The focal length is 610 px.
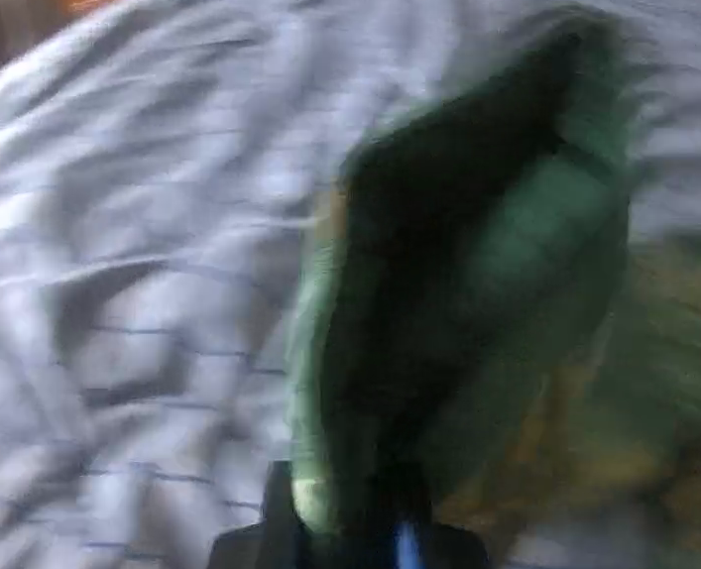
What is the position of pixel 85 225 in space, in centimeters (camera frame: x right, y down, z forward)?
(-21.1, -4.9, 45.8)

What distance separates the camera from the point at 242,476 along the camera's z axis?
0.31 m

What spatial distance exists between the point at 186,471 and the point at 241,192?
25.7 cm

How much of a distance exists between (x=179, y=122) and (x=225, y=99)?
0.07 meters

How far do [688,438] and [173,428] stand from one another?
0.30m

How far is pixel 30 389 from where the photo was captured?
33.4 cm

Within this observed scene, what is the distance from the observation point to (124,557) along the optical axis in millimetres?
262

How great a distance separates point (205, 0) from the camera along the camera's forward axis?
3.080 ft

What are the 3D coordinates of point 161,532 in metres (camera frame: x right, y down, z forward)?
(-0.094, 0.122, 0.277)

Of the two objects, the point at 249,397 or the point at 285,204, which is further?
the point at 285,204

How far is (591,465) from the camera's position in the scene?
0.29 metres

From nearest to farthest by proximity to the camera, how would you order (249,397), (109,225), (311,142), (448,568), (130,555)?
(448,568)
(130,555)
(249,397)
(109,225)
(311,142)

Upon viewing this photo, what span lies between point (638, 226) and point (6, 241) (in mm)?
533

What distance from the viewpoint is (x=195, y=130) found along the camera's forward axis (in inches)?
22.82

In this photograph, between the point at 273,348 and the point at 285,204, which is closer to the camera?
the point at 273,348

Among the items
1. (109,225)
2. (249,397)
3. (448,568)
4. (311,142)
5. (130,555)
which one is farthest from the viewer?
(311,142)

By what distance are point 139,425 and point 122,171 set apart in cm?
27.6

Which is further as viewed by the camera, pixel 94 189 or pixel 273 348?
pixel 94 189

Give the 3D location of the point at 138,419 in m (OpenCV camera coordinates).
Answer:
(-0.121, 0.076, 0.329)

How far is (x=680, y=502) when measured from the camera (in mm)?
292

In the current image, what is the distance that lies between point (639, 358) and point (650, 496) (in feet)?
0.28

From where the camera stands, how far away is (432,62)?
0.75 meters

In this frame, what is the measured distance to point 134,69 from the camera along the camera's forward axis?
2.246 ft
